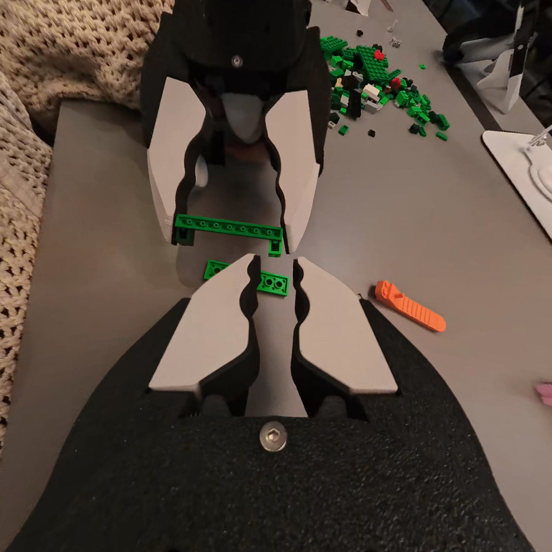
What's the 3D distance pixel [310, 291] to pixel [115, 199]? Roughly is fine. I'd say 0.18 m.
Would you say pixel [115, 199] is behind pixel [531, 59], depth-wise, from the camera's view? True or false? false
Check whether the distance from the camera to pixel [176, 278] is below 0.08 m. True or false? false
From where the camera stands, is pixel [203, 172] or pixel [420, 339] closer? Pixel [203, 172], I think.
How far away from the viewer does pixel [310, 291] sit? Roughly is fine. 0.10 m.
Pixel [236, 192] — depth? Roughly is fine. 0.21 m.
